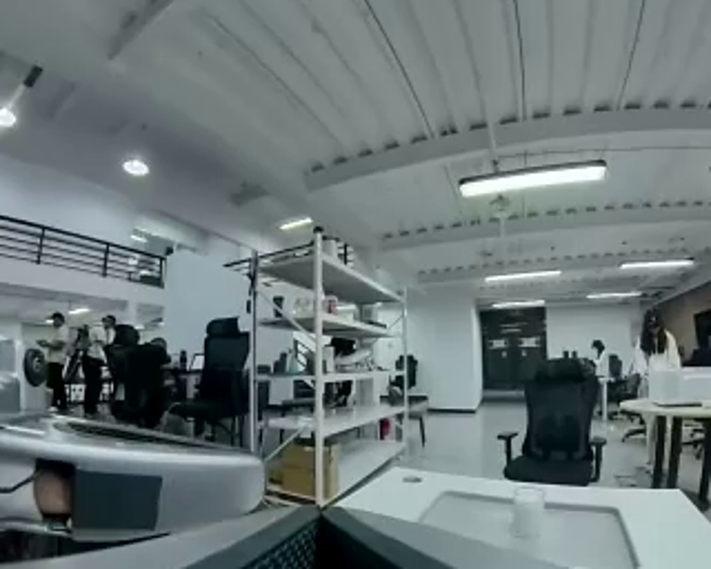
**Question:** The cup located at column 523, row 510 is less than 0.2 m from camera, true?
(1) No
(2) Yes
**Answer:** (1)

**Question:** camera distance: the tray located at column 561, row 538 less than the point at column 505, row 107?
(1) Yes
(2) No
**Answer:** (1)

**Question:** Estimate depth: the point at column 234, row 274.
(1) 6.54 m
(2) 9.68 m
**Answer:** (1)

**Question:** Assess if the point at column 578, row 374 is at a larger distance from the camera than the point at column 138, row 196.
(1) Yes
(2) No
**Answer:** (2)

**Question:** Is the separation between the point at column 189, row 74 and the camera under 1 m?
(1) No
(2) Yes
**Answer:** (1)

